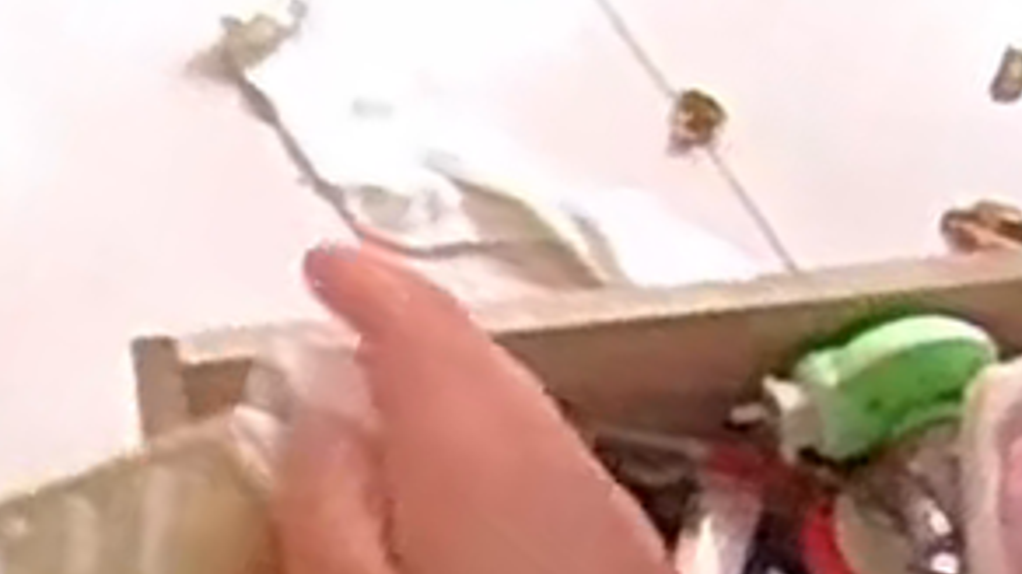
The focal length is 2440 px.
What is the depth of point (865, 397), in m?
0.84
